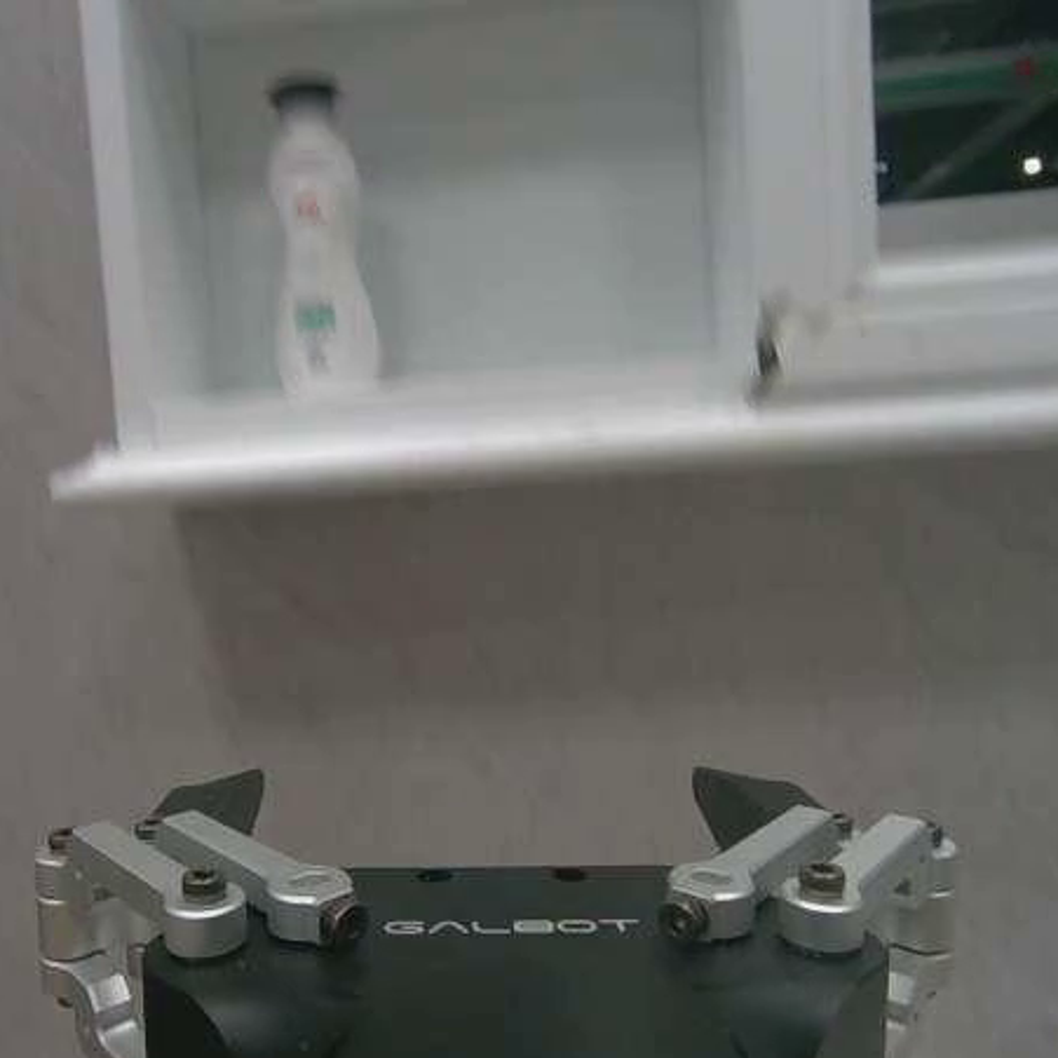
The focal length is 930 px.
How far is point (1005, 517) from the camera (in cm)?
49.2
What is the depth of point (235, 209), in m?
0.516
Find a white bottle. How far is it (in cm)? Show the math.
Position in the image: (327, 329)
Opposite edges: (317, 79), (330, 393)
Size in the image = sqrt((330 - 317)^2 + (393 - 79)^2) = 314 px
Physical size: about 15.0 cm
Depth = focal length * physical size / size in the image = 930 * 15.0 / 314 = 44.4 cm
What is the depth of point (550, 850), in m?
0.528
